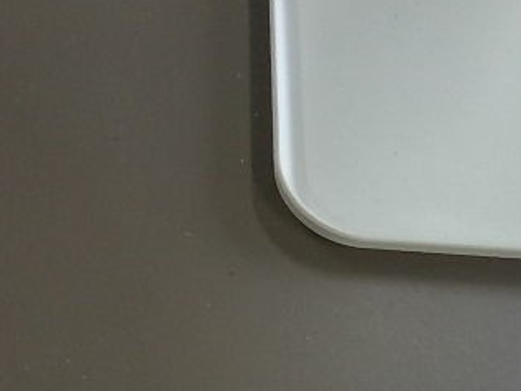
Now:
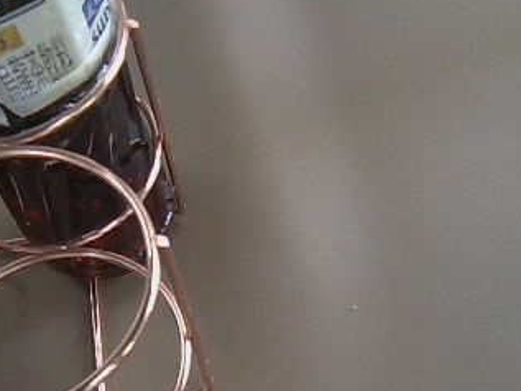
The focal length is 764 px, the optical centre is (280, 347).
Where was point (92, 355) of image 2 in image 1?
out of view
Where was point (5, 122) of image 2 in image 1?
out of view
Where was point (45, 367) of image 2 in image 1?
out of view
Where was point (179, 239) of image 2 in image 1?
out of view
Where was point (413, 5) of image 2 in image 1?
out of view
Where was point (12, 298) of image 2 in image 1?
out of view
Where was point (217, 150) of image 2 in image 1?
out of view
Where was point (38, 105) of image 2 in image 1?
out of view
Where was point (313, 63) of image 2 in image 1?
out of view
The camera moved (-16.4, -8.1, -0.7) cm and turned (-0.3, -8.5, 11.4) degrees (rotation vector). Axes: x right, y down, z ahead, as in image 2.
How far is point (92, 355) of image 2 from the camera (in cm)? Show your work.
In image 1: out of view, so can't triangulate
Depth ≈ 32.3 cm
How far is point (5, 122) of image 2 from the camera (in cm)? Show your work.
In image 1: out of view, so can't triangulate
Depth ≈ 23.5 cm
